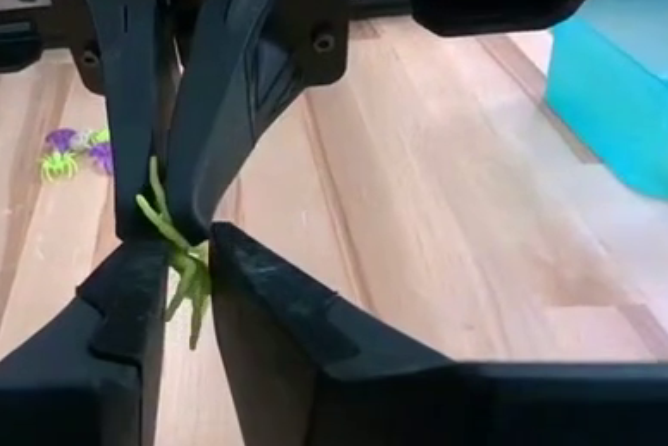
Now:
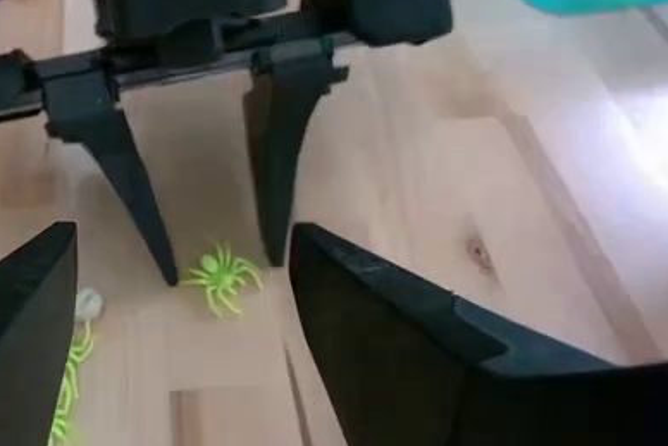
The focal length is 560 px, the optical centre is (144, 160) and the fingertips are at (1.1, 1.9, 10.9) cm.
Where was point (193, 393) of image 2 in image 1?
out of view
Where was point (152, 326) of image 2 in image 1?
out of view
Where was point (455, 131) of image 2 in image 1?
[570, 319]
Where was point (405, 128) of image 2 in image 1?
[515, 315]
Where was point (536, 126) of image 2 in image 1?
[658, 315]
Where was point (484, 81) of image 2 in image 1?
[595, 267]
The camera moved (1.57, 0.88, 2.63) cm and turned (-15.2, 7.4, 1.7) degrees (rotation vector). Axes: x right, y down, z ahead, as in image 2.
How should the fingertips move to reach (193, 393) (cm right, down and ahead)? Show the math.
Same point in image 1: out of view, so can't triangulate
Estimated depth: about 19.7 cm
Right of the camera = (x - centre x) * depth / focal length = (193 - 144) * 19.7 / 560 = 1.7 cm
Down from the camera = (y - centre y) * depth / focal length = (393 - 160) * 19.7 / 560 = 8.2 cm
Offset = (right, down, depth) - fingertips = (1.7, 8.2, 19.7) - (1.1, 1.9, 10.9) = (0.6, 6.3, 8.8) cm
Between the fingers? no
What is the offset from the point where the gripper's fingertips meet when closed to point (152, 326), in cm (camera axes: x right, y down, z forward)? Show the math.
Same point in image 1: out of view, so can't triangulate
Estimated depth: about 21.2 cm
Right of the camera = (x - centre x) * depth / focal length = (152 - 144) * 21.2 / 560 = 0.3 cm
Down from the camera = (y - centre y) * depth / focal length = (326 - 160) * 21.2 / 560 = 6.3 cm
Offset = (right, down, depth) - fingertips = (0.3, 6.3, 21.2) - (1.1, 1.9, 10.9) = (-0.8, 4.4, 10.3) cm
Between the fingers? no
